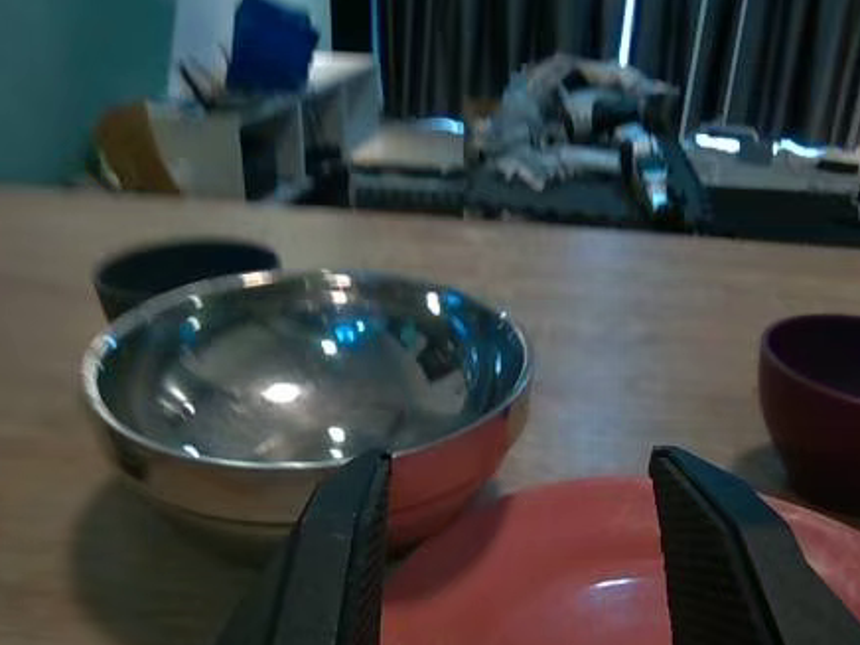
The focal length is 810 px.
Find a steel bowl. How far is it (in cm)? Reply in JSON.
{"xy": [237, 387], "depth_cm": 32.3}
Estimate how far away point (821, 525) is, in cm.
28.6
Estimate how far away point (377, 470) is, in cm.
9.8
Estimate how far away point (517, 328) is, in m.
0.31
